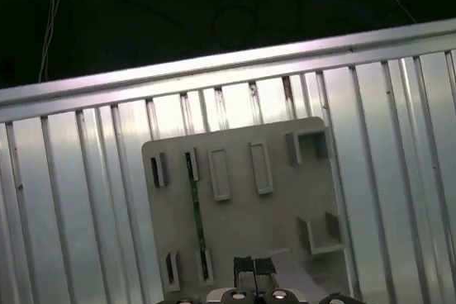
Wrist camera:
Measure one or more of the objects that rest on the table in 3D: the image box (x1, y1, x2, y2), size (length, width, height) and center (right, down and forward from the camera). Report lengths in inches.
- gray plastic board: [142, 118, 348, 297]; [8.0, 7.5, 1.8]; [0.8, 2.7, 13.8] in

